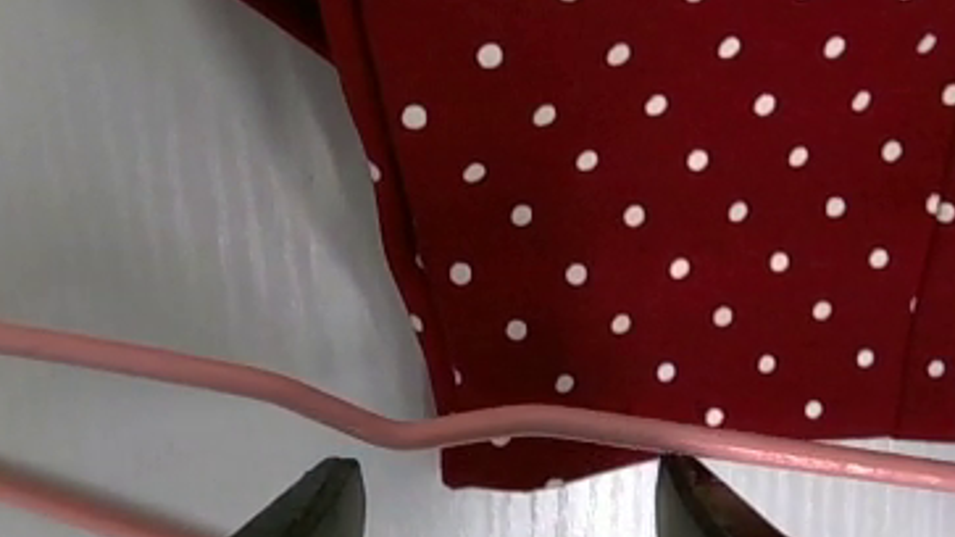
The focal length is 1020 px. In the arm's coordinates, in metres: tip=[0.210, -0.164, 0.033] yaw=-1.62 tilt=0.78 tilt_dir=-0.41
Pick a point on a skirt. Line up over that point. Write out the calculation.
Skirt: at (801, 67)
Where the gripper would land: (477, 452)
Error right in the image ≈ 0.039 m
Error up in the image ≈ 0.057 m
Image right, in the arm's axes = (cos(yaw), sin(yaw)) = (cos(-1.62), sin(-1.62)) = (-0.049, -0.999)
Image up, in the arm's axes = (-sin(yaw), cos(yaw)) = (0.999, -0.049)
Move = error right × image right + error up × image up = 0.039 × (-0.049, -0.999) + 0.057 × (0.999, -0.049) = (0.055, -0.042) m
Goal = tip + move = (0.210, -0.164) + (0.055, -0.042) = (0.265, -0.206) m
Length of the move = √(0.055² + (-0.042)²) = 0.069 m
Already lined up (within 0.02 m)? 0.069 ≥ 0.02, so no
